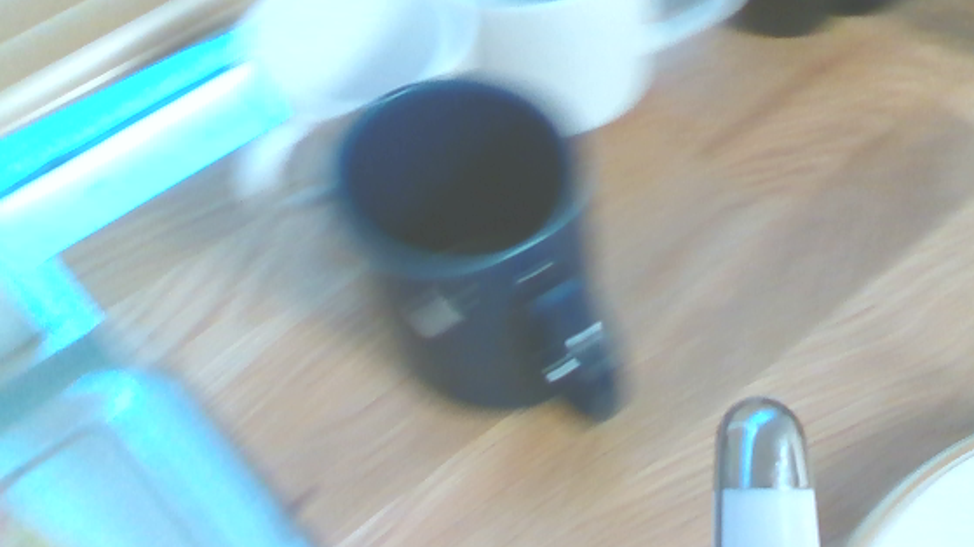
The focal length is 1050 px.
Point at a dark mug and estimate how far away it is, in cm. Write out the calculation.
Location: (462, 194)
Edge pixels: (442, 81), (501, 406)
Apparent size = √((501 − 442)² + (406 − 81)²) = 330 px
Real size ≈ 12.6 cm
Distance from the camera = focal length × real size / apparent size = 1050 × 12.6 / 330 = 40.1 cm
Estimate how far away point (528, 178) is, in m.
0.40
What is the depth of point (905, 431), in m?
0.40
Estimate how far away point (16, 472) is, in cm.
42.7
